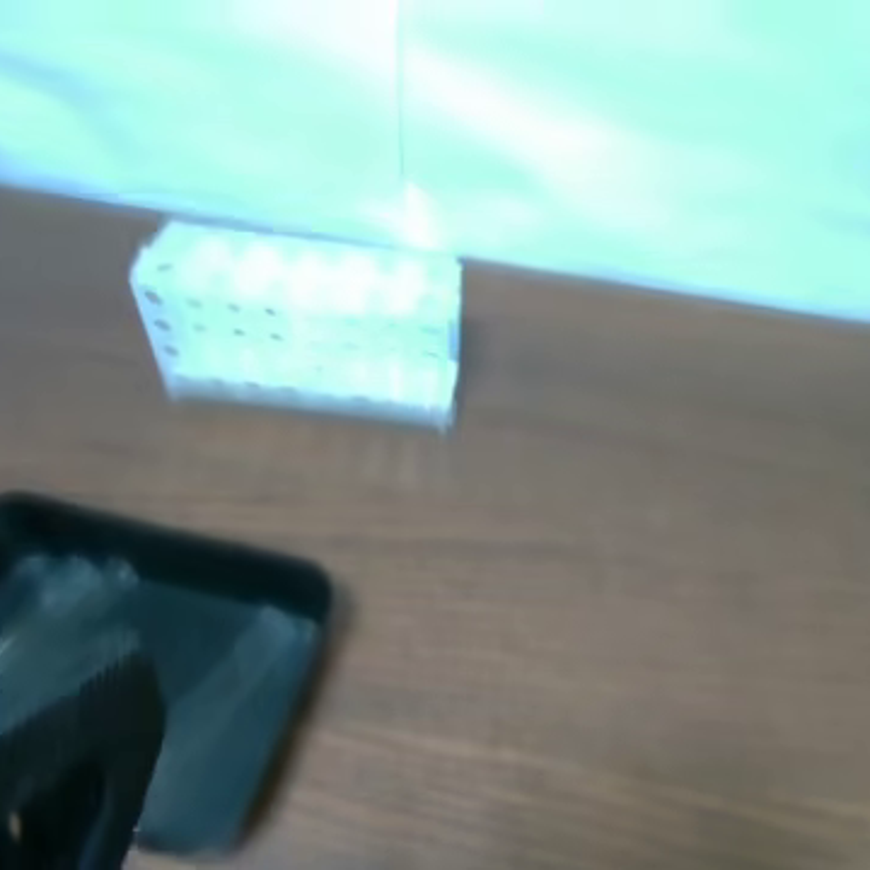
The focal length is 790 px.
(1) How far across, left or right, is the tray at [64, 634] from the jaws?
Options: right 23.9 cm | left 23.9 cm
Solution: left 23.9 cm
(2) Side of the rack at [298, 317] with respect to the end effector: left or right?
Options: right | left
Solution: left
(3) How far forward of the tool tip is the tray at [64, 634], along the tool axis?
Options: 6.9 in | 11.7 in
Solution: 6.9 in
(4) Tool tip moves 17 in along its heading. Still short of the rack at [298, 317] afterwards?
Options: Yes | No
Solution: No
